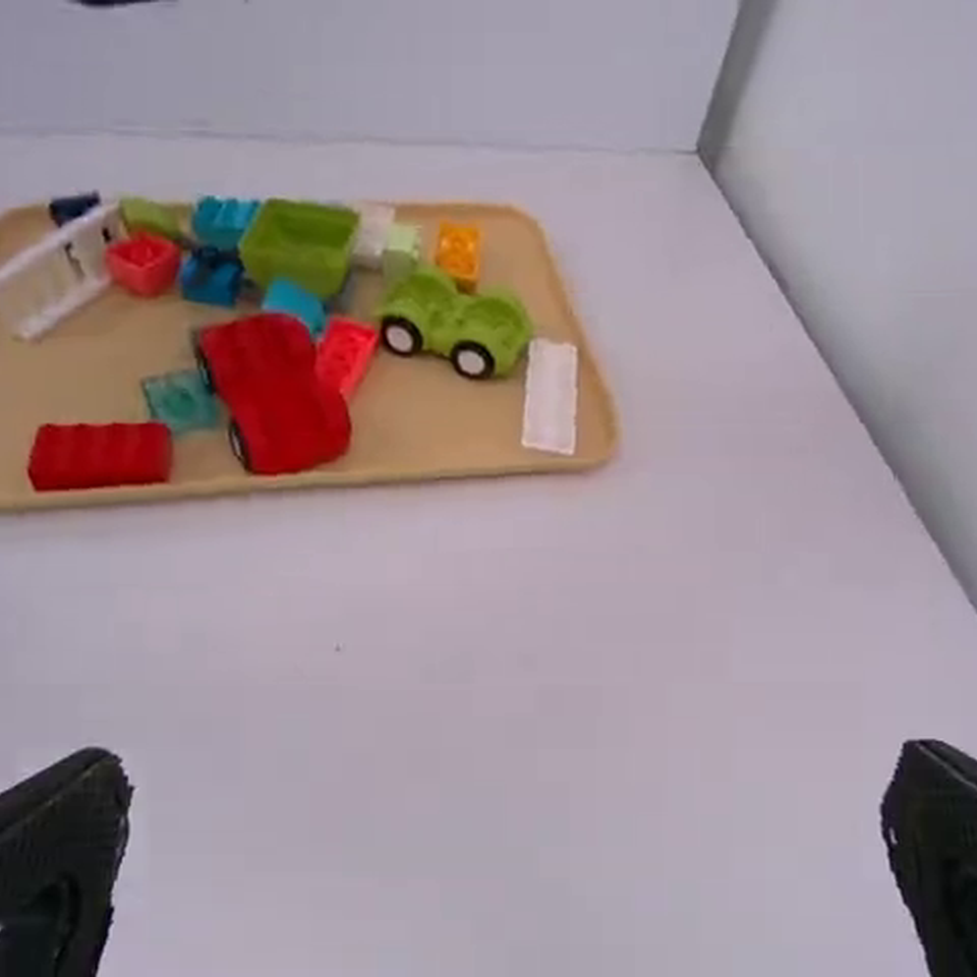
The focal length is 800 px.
Estimate the straight-line distance from the gripper tips to the long red brick at (100, 456). Round it.
Answer:
0.37 m
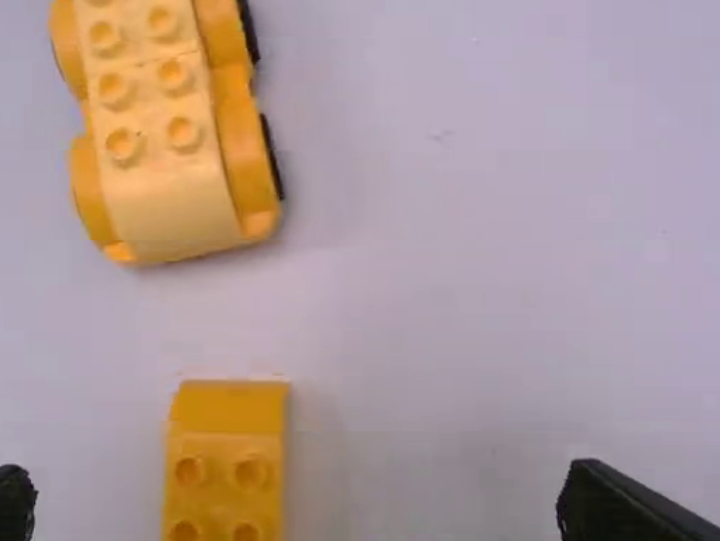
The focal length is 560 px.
Estimate the straight-line distance from the gripper tips to the loose yellow block at (226, 513). Round it.
Answer:
0.06 m
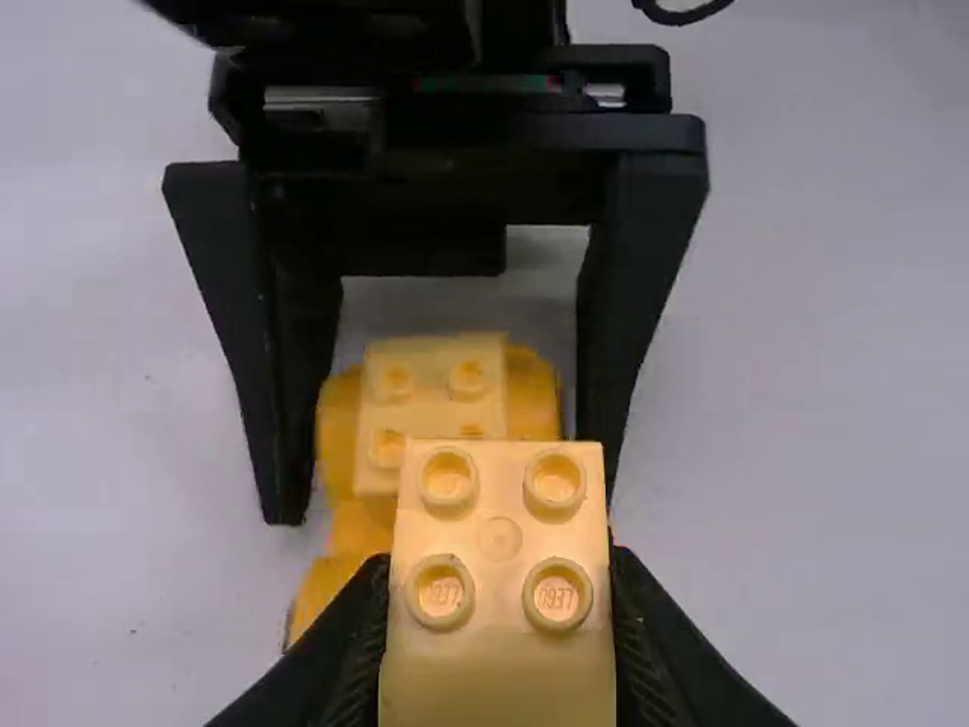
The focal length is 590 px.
Estimate the straight-line distance from the gripper tips to the yellow block at (500, 673). Round it.
Answer:
0.02 m
